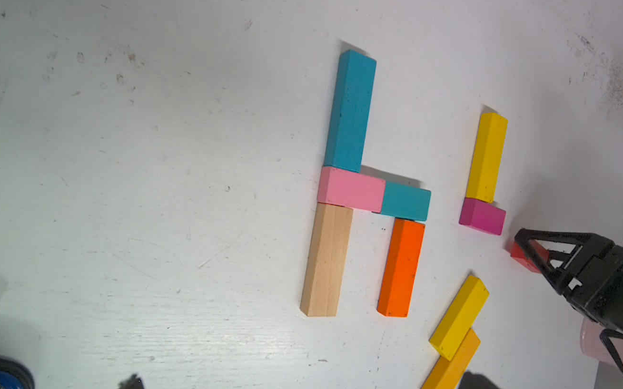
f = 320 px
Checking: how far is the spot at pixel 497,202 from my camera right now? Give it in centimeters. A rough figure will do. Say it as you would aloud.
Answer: thirty-nine centimetres
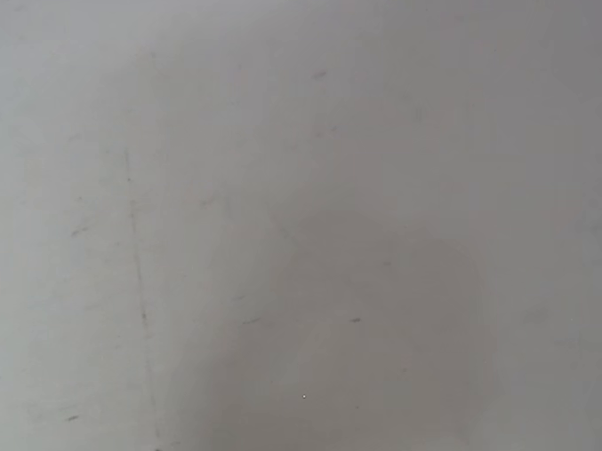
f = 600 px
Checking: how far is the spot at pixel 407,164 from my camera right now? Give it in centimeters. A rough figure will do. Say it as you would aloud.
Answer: thirteen centimetres
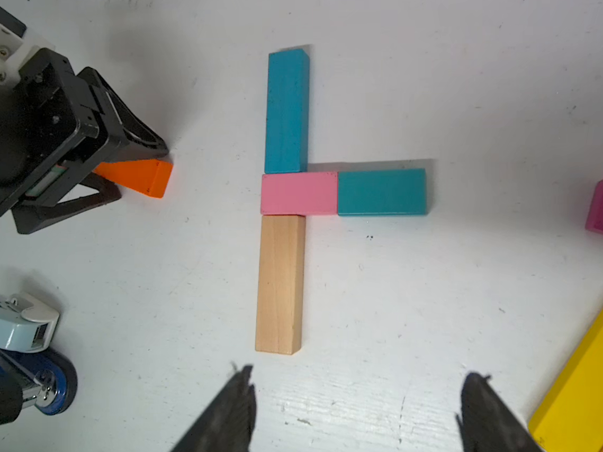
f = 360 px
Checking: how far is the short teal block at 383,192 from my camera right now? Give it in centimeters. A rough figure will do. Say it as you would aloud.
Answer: twenty-three centimetres
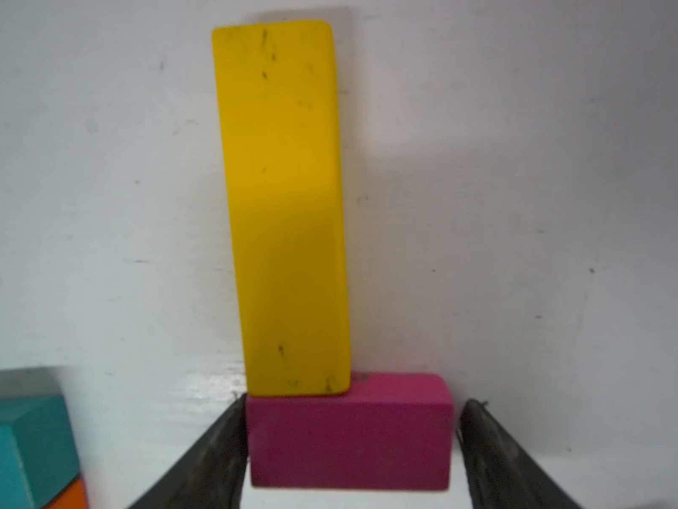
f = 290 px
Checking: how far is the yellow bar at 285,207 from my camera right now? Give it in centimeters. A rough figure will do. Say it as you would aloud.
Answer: eight centimetres
